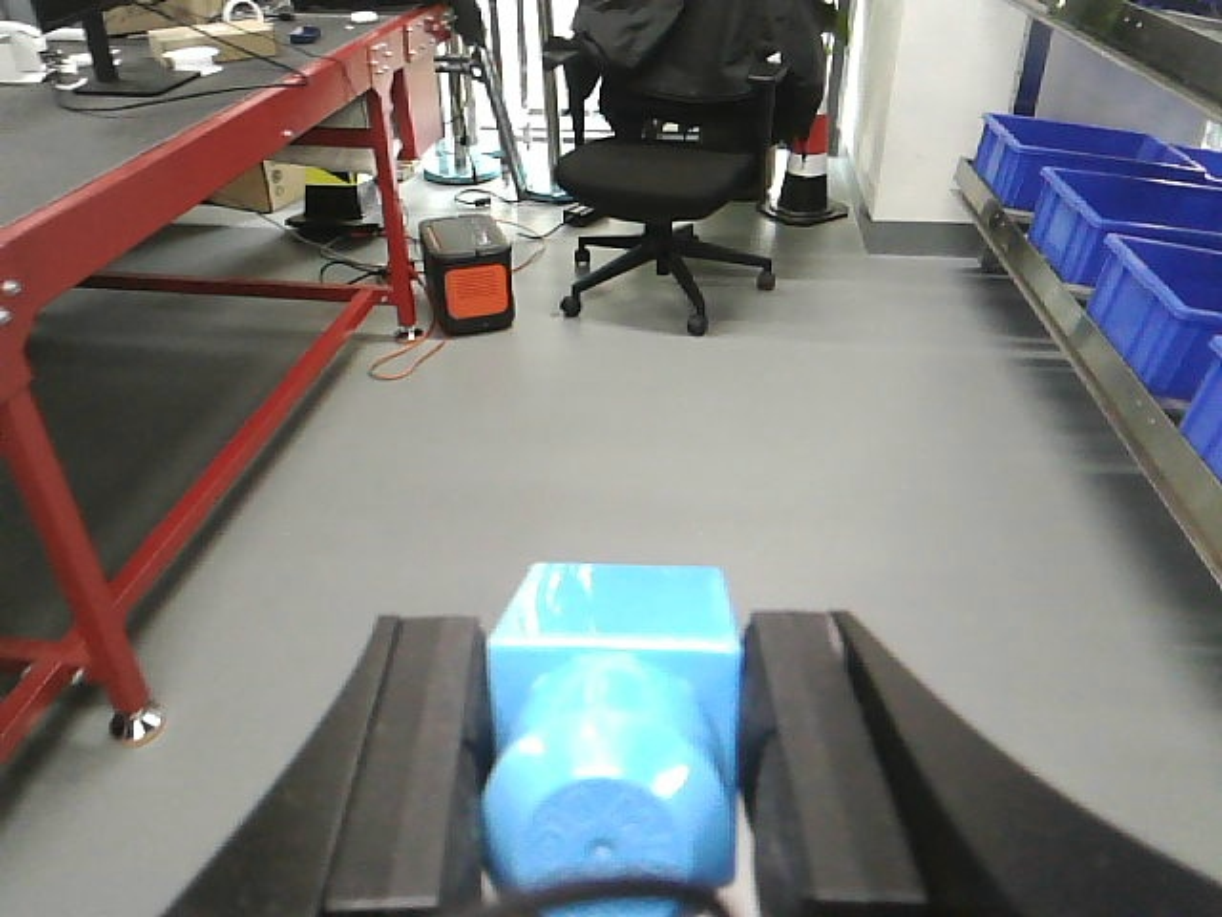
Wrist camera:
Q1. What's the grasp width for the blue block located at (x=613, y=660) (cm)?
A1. 2.6 cm

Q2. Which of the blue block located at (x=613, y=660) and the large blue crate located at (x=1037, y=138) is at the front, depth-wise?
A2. the blue block

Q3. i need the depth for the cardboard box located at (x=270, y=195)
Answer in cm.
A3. 331.9 cm

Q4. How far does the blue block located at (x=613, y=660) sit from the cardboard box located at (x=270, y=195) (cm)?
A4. 351.9 cm

